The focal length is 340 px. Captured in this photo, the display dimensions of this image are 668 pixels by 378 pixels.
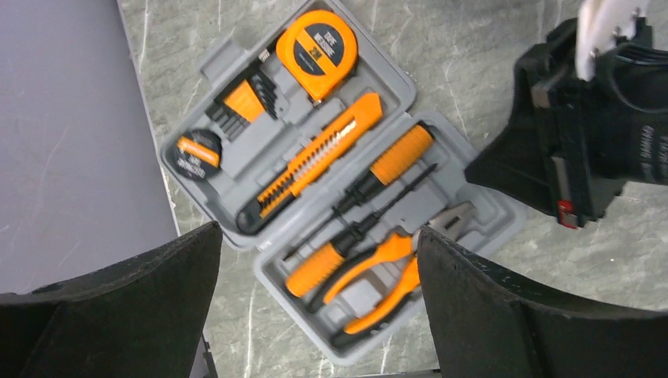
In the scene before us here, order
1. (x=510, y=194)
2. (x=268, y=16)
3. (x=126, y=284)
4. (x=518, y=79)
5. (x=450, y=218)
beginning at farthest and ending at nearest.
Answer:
(x=268, y=16) → (x=450, y=218) → (x=510, y=194) → (x=518, y=79) → (x=126, y=284)

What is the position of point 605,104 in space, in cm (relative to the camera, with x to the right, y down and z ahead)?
(12.3, -3.9, 15.2)

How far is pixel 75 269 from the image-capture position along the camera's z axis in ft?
0.87

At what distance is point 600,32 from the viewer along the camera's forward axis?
0.14 m

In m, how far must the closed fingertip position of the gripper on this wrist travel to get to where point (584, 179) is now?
0.13

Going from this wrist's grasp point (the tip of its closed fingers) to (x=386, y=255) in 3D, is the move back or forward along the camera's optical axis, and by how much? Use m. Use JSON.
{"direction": "forward", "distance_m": 0.124}

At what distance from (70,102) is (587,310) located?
1.221 feet

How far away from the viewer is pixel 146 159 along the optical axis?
1.125ft

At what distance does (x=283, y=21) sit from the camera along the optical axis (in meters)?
0.28

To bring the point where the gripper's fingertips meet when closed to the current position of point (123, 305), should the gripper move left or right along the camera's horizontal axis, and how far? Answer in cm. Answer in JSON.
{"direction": "left", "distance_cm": 4.3}

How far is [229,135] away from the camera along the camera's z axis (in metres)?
0.29

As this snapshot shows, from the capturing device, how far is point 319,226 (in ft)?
0.93

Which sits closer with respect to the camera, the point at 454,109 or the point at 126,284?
the point at 126,284

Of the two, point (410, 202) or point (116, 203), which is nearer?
point (410, 202)

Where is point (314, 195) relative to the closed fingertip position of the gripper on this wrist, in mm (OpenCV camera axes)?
(-9, -14, 130)

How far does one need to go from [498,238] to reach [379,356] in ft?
0.51

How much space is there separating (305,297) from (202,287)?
0.18 meters

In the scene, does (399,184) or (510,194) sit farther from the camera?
(399,184)

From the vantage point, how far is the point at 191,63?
1.049 feet

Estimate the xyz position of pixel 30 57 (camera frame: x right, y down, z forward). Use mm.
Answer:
(-240, -106, 267)

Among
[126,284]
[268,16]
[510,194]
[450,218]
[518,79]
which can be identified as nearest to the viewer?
[126,284]

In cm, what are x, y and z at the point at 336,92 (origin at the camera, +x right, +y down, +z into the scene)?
(0.3, -8.2, 28.3)

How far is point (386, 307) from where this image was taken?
275 mm

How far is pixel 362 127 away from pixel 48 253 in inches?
10.04

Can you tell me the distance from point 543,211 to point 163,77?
0.34m

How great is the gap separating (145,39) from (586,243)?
0.44 metres

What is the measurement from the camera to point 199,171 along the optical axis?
1.022 feet
